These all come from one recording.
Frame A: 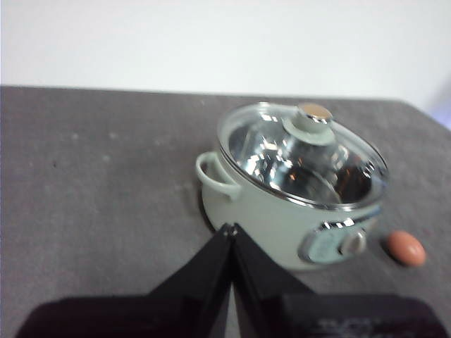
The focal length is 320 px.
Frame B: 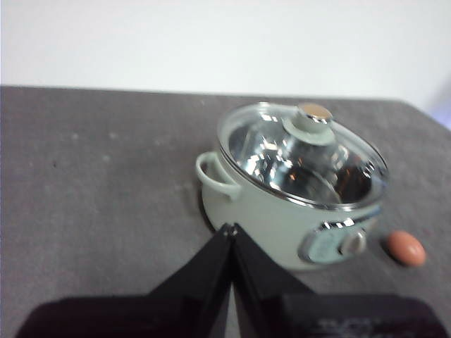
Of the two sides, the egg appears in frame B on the right.
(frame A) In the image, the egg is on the right.
